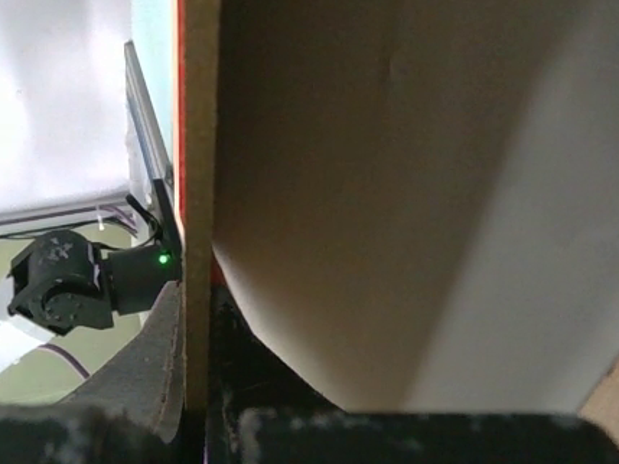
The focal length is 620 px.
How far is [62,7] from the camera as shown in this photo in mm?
668

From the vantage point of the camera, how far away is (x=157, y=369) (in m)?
0.088

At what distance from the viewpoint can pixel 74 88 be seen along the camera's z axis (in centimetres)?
75.9

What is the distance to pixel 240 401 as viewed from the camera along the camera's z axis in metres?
0.078

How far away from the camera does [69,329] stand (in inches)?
21.30

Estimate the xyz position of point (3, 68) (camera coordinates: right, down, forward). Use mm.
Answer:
(-369, -199, 696)

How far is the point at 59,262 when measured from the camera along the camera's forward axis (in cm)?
52.3

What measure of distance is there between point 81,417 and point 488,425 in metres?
0.022

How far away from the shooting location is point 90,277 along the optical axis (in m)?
0.527

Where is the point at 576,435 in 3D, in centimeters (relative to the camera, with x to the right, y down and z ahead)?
(1.4, 1.1, 3.7)

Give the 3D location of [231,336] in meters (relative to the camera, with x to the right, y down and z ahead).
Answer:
(-0.013, 0.017, 0.103)

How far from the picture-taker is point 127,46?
73.0 centimetres

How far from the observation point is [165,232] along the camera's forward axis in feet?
1.961
